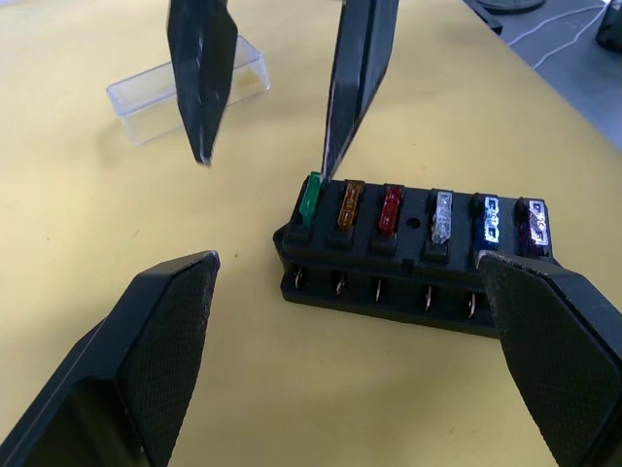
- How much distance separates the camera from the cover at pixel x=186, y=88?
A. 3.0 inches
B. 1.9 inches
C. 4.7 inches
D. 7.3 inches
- C
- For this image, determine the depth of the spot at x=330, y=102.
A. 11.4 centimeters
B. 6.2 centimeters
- A
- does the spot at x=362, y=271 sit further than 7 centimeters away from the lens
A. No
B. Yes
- B
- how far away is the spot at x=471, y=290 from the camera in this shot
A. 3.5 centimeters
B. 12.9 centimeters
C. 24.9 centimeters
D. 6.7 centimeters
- B
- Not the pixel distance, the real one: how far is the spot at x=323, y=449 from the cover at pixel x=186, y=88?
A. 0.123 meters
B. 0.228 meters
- A
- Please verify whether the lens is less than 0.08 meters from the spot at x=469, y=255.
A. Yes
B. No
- B
